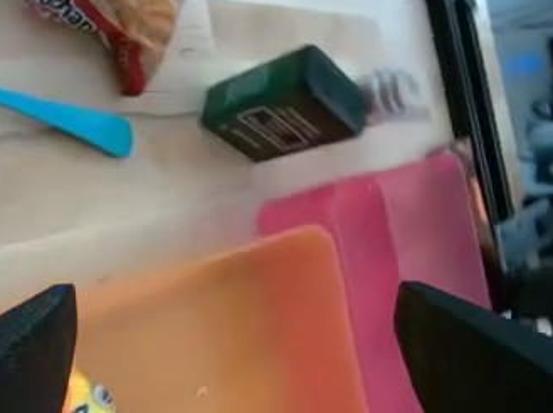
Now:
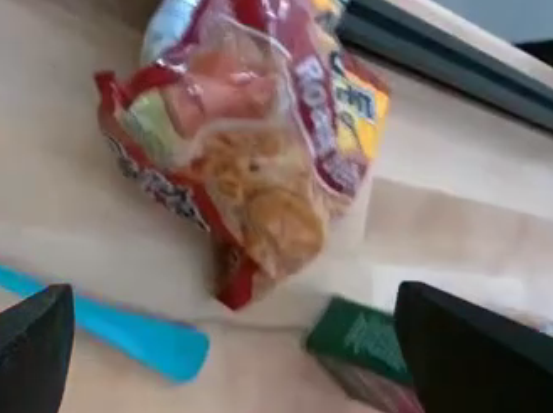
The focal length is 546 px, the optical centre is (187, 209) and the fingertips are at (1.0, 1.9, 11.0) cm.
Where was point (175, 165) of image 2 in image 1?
out of view
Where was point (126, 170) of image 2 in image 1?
out of view
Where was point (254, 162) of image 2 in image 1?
out of view
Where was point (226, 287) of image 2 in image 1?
[128, 84]
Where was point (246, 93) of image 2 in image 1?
out of view
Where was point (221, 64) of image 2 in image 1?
out of view
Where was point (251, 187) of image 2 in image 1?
out of view
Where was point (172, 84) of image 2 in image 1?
out of view
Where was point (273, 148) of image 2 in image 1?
out of view
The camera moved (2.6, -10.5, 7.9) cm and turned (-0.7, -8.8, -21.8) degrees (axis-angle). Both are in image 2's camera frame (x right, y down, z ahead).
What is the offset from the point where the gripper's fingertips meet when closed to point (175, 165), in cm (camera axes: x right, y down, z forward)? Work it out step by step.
Match in image 1: out of view, so can't triangulate
Depth ≈ 16.0 cm
Right of the camera = (x − centre x) × depth ÷ focal length = (175 − 187) × 16.0 ÷ 546 = -0.4 cm
Down from the camera = (y − centre y) × depth ÷ focal length = (165 − 209) × 16.0 ÷ 546 = -1.3 cm
From the fingertips = (right, down, depth) − fingertips = (-0.4, -1.3, 16.0) − (1.0, 1.9, 11.0) = (-1.4, -3.2, 5.0) cm
Between the fingers? no
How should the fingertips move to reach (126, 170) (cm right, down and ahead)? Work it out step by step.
Match in image 1: out of view, so can't triangulate
Depth ≈ 19.2 cm
Right of the camera = (x − centre x) × depth ÷ focal length = (126 − 187) × 19.2 ÷ 546 = -2.1 cm
Down from the camera = (y − centre y) × depth ÷ focal length = (170 − 209) × 19.2 ÷ 546 = -1.4 cm
From the fingertips = (right, down, depth) − fingertips = (-2.1, -1.4, 19.2) − (1.0, 1.9, 11.0) = (-3.1, -3.3, 8.2) cm
Between the fingers? no
